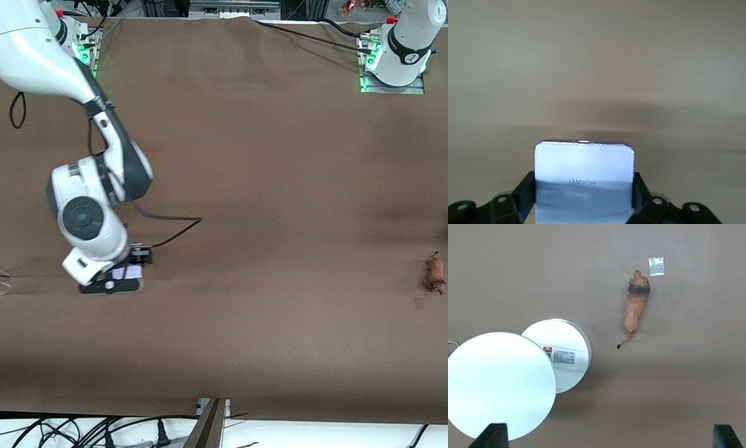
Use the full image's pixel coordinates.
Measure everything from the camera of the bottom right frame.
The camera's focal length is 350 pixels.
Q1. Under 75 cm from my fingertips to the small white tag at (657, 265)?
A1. yes

